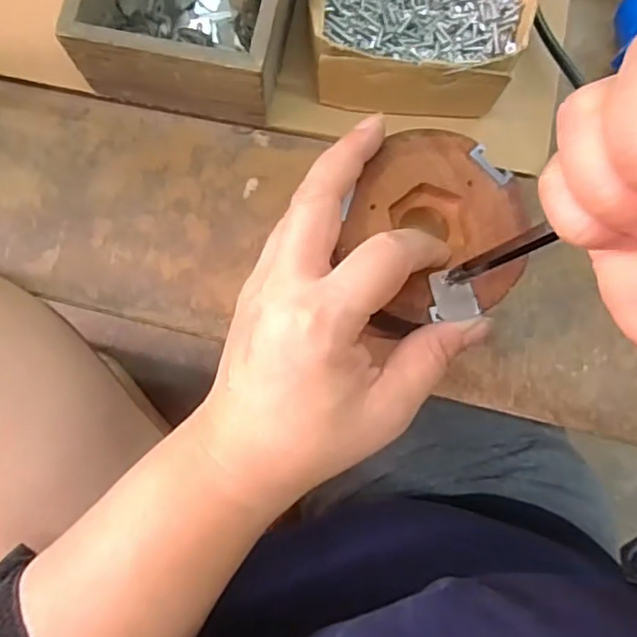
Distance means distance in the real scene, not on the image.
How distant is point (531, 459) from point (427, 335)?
22.3 centimetres

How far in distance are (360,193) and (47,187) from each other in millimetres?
195

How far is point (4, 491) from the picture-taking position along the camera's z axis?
0.882ft

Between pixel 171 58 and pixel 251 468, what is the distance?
18.6 cm

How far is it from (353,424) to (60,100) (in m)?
0.26

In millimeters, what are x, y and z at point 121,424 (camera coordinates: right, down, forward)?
(-107, 54, 321)

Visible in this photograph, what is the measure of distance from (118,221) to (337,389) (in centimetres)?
18.9

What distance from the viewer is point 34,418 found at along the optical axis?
28.0 centimetres

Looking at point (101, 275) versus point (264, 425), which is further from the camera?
point (101, 275)

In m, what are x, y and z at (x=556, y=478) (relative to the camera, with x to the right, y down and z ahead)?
(0.150, 0.098, 0.413)

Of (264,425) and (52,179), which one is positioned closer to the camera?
(264,425)

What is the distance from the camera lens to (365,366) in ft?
0.72

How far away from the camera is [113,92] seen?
315 millimetres

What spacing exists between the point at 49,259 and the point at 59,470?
11.4 centimetres

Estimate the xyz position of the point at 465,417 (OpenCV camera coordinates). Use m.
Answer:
(0.095, 0.062, 0.420)

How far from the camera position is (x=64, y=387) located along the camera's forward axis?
0.30 metres

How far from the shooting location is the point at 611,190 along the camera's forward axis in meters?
0.14

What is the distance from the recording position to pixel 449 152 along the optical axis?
0.782 feet

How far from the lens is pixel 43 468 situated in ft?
0.92

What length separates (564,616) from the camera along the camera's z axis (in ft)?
0.68
